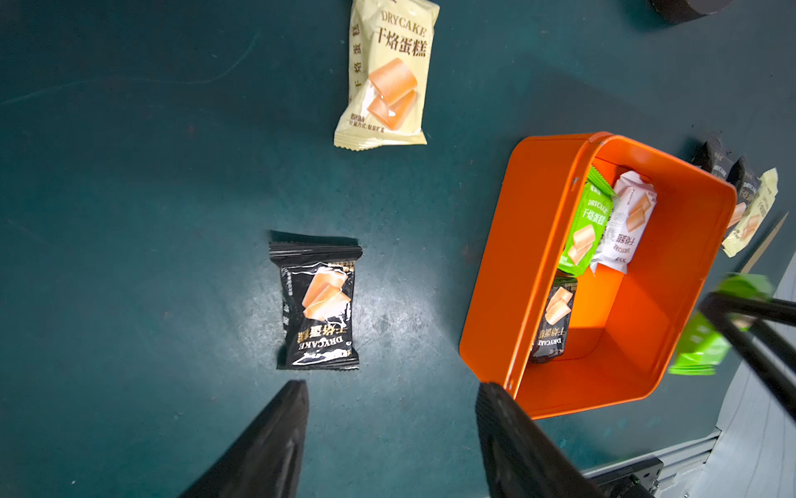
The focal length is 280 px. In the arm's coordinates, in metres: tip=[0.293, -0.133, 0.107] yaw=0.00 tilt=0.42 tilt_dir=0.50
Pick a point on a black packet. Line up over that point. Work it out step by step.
Black packet: pixel (319, 301)
Spot straight below the gripper: (345, 295)
Gap right in the picture ≈ -0.016 m
Gap up in the picture ≈ -0.001 m
Picture right, in the arm's axes = (cos(yaw), sin(yaw)) = (cos(0.00), sin(0.00)) = (1.000, 0.000)
Picture up, in the arm's axes = (-sin(yaw), cos(yaw)) = (0.000, 1.000)
Move = gap right × picture right + gap up × picture up = -0.016 × (1.000, 0.000) + (-0.001) × (0.000, 1.000) = (-0.016, -0.001) m
New position = tip + move = (0.293, -0.133) + (-0.016, -0.001) = (0.277, -0.134) m
Length of the move = √((-0.016)² + (-0.001)²) = 0.016 m
Lined up before the move (within 0.02 m)? 0.016 < 0.02, so yes
